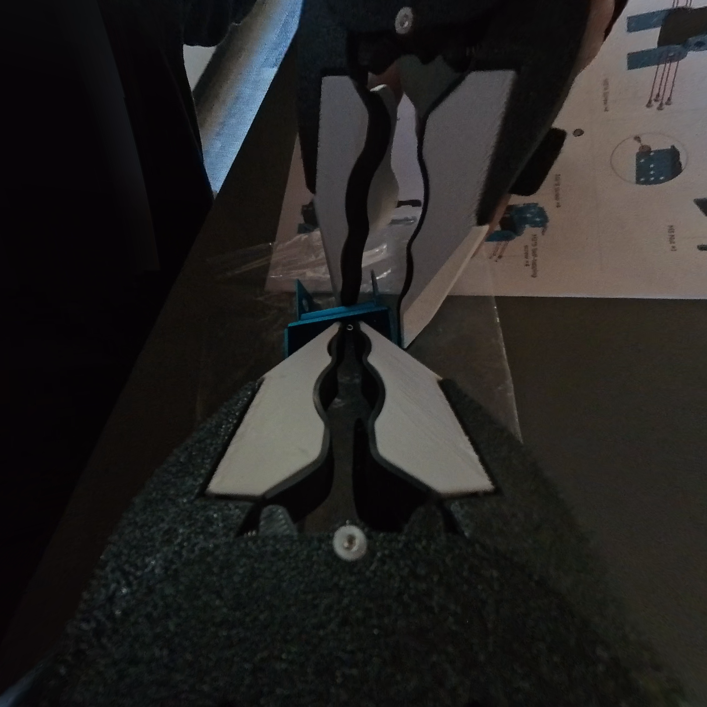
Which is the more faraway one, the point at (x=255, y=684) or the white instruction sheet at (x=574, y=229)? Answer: the white instruction sheet at (x=574, y=229)
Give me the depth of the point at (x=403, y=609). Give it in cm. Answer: 4.4 cm
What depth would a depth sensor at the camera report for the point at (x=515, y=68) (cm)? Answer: 8.3 cm
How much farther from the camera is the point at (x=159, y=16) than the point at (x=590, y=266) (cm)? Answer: 5.8 cm
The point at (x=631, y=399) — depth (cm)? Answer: 13.2 cm
